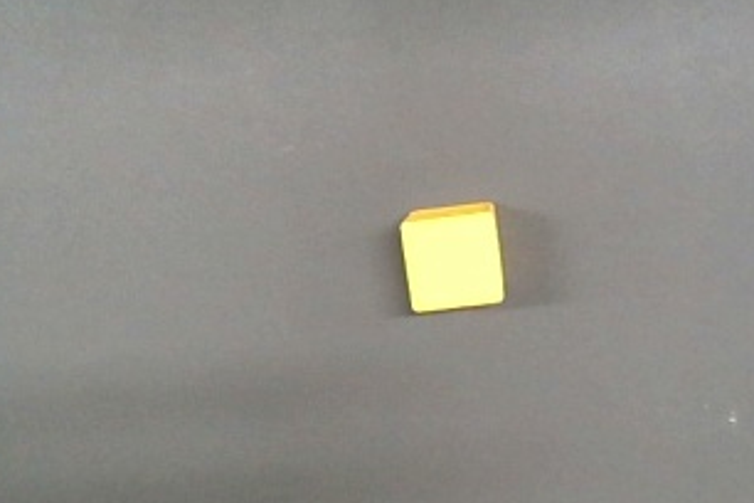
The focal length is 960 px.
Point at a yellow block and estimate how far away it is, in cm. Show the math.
Location: (449, 242)
Opposite edges: (446, 209), (458, 306)
Span in the image = sqrt((458 - 446)^2 + (306 - 209)^2) = 98 px
True span ≈ 5.3 cm
Distance from the camera = focal length * true span / span in the image = 960 * 5.3 / 98 = 51.9 cm
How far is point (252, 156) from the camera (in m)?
0.559
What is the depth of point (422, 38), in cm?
54.1
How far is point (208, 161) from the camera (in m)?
0.562
